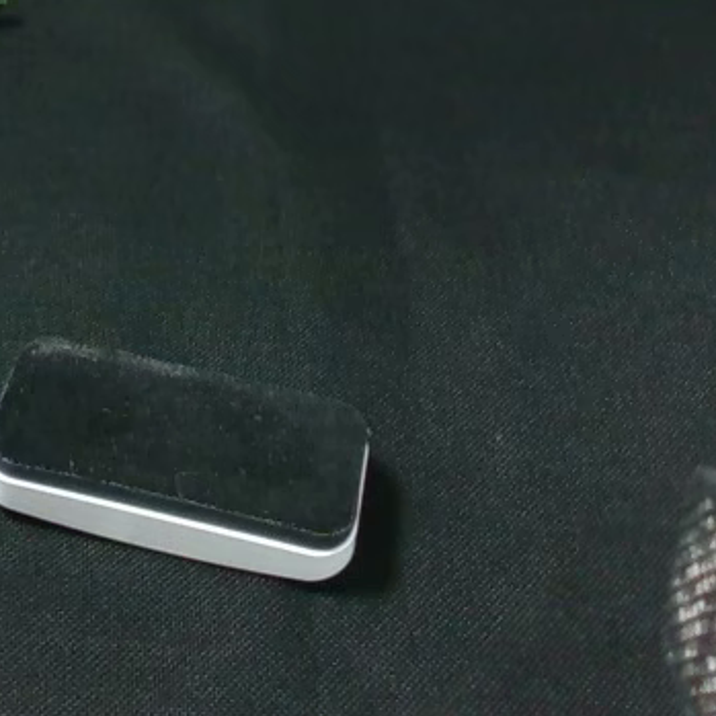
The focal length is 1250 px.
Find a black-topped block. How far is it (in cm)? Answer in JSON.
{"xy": [173, 462], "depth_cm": 40.6}
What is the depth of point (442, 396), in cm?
47.1
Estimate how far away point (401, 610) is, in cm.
40.9
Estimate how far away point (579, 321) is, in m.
0.505
